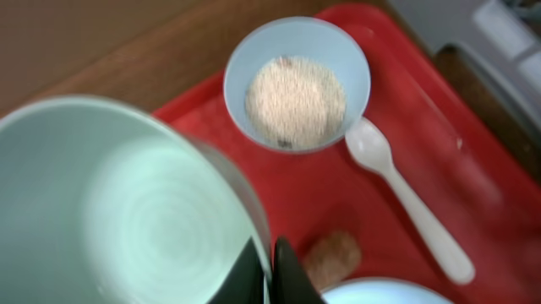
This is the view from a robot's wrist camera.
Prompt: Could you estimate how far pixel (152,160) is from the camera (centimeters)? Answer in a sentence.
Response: Along the camera's viewing axis, pixel (152,160) is 12.0 centimetres out.

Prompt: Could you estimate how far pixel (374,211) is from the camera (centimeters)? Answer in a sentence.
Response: Along the camera's viewing axis, pixel (374,211) is 23.7 centimetres out.

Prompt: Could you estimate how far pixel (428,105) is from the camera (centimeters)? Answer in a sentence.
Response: Along the camera's viewing axis, pixel (428,105) is 25.4 centimetres out.

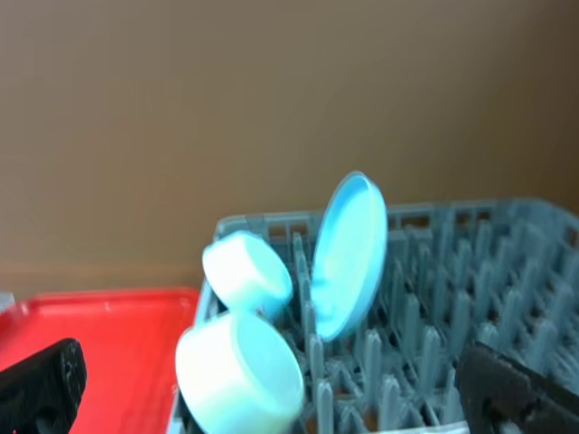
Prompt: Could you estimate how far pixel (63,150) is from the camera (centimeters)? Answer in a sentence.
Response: Along the camera's viewing axis, pixel (63,150) is 59.9 centimetres out.

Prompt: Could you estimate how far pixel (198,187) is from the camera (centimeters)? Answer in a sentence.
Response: Along the camera's viewing axis, pixel (198,187) is 61.9 centimetres out.

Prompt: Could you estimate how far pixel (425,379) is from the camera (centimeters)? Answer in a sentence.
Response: Along the camera's viewing axis, pixel (425,379) is 37.9 centimetres out.

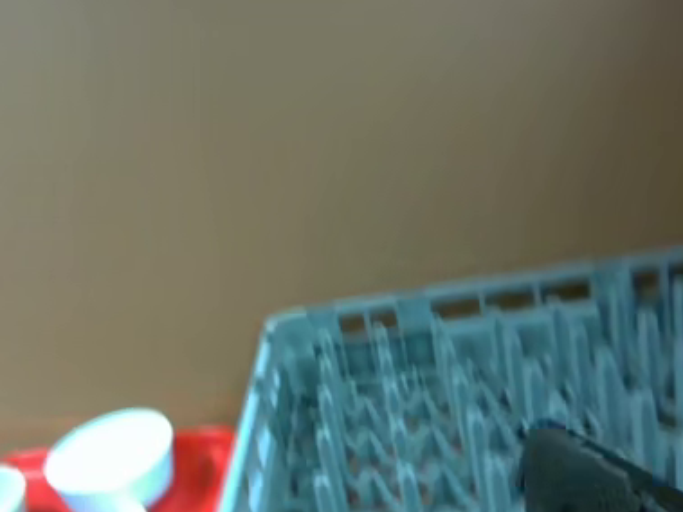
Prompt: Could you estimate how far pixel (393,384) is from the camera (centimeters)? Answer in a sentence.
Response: Along the camera's viewing axis, pixel (393,384) is 55.0 centimetres out.

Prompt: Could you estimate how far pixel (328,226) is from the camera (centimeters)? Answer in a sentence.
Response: Along the camera's viewing axis, pixel (328,226) is 62.8 centimetres out.

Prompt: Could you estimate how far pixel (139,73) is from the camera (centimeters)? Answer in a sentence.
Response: Along the camera's viewing axis, pixel (139,73) is 57.8 centimetres out.

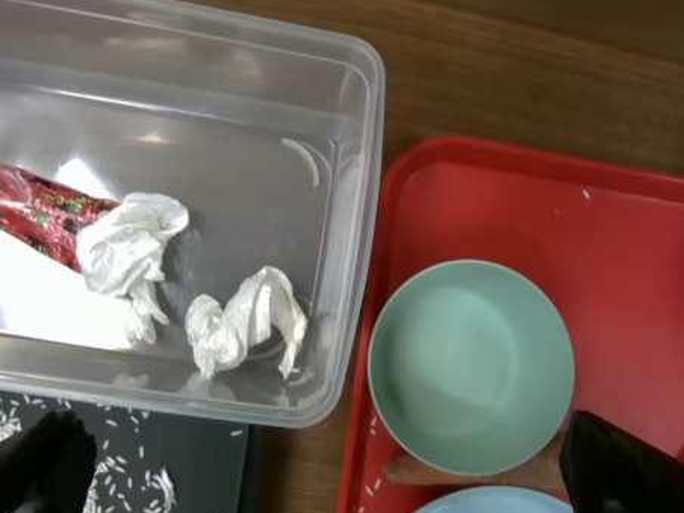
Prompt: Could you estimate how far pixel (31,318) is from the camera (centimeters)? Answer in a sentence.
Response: Along the camera's viewing axis, pixel (31,318) is 29.7 centimetres out.

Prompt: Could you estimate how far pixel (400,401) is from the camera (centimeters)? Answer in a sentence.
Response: Along the camera's viewing axis, pixel (400,401) is 31.2 centimetres out.

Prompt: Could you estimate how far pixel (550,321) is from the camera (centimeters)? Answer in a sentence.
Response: Along the camera's viewing axis, pixel (550,321) is 29.3 centimetres out.

